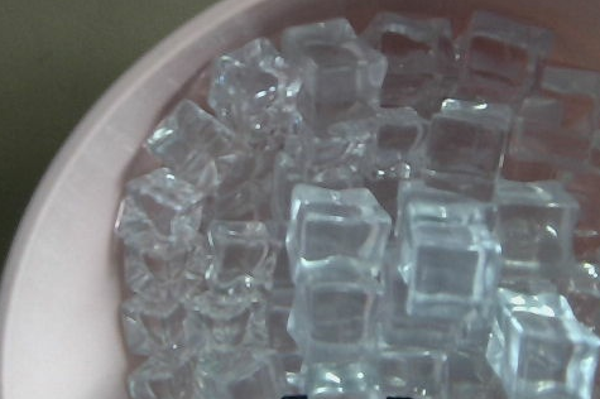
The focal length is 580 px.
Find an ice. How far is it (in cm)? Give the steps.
Location: (541, 351)
Edge pixels: (488, 347), (597, 358)
Apparent size = √((597 - 488)² + (358 - 347)²) = 110 px
Actual size ≈ 2.9 cm
Depth = focal length · actual size / apparent size = 580 · 2.9 / 110 = 15.3 cm
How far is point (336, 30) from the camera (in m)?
0.164
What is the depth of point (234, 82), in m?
0.156
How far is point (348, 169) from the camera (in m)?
0.167
